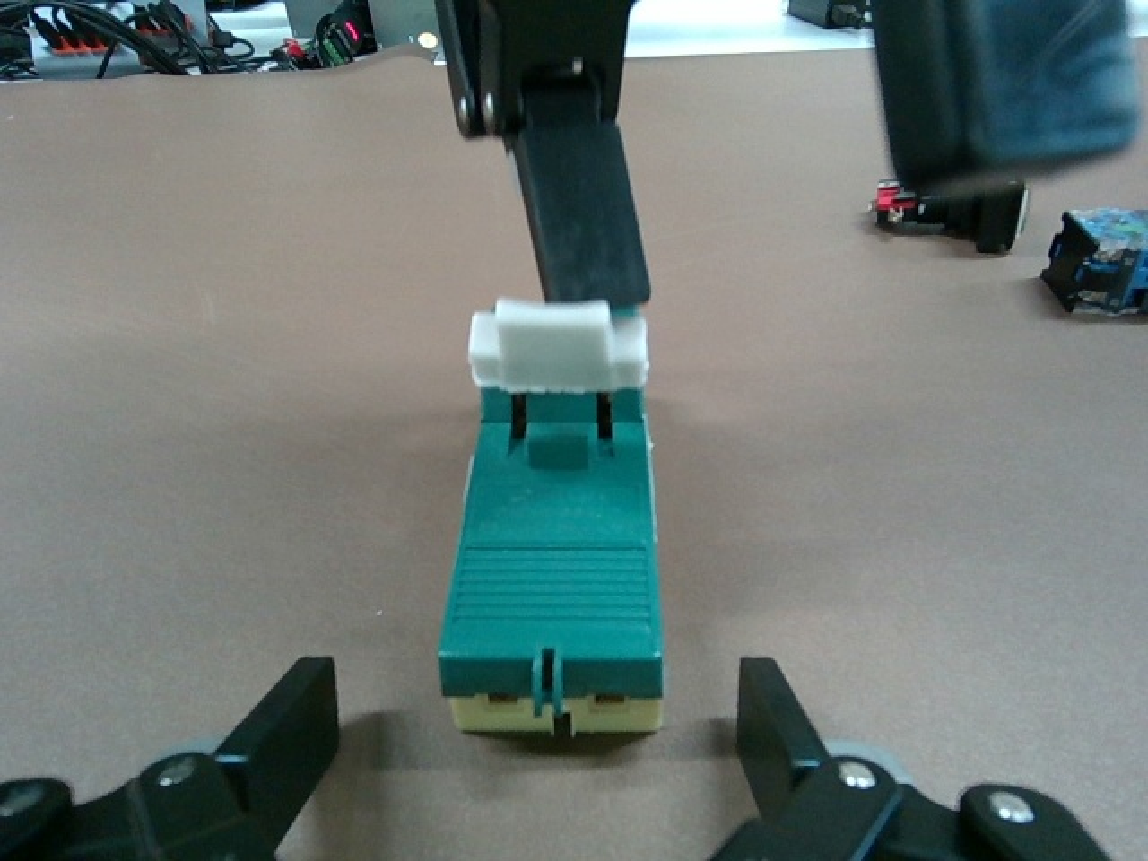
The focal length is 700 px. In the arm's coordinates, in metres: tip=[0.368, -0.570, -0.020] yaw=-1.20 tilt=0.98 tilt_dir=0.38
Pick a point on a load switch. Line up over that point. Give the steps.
Load switch: at (553, 582)
Spot straight below the gripper: (535, 701)
Offset right in the picture ~ 0.005 m
Offset up in the picture ~ 0.005 m
Picture right, in the arm's axes = (cos(yaw), sin(yaw)) = (cos(-1.20), sin(-1.20)) = (0.362, -0.932)
Picture up, in the arm's axes = (-sin(yaw), cos(yaw)) = (0.932, 0.362)
Move = offset right * picture right + offset up * picture up = 0.005 * (0.362, -0.932) + 0.005 * (0.932, 0.362) = (0.006, -0.003) m
Goal = tip + move = (0.368, -0.570) + (0.006, -0.003) = (0.374, -0.573) m
Length of the move = sqrt(0.006**2 + (-0.003)**2) = 0.007 m
Lined up before the move (within 0.02 m)? 0.007 < 0.02, so yes
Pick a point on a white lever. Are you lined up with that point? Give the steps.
White lever: at (553, 347)
Spot straight below the gripper: (535, 701)
Offset right in the picture ~ 0.006 m
Offset up in the picture ~ 0.047 m
Picture right, in the arm's axes = (cos(yaw), sin(yaw)) = (cos(-1.20), sin(-1.20)) = (0.362, -0.932)
Picture up, in the arm's axes = (-sin(yaw), cos(yaw)) = (0.932, 0.362)
Move = offset right * picture right + offset up * picture up = 0.006 * (0.362, -0.932) + 0.047 * (0.932, 0.362) = (0.046, 0.011) m
Goal = tip + move = (0.368, -0.570) + (0.046, 0.011) = (0.414, -0.559) m
Length of the move = sqrt(0.046**2 + 0.011**2) = 0.047 m
Lined up (within 0.02 m)? 0.047 >= 0.02, so no
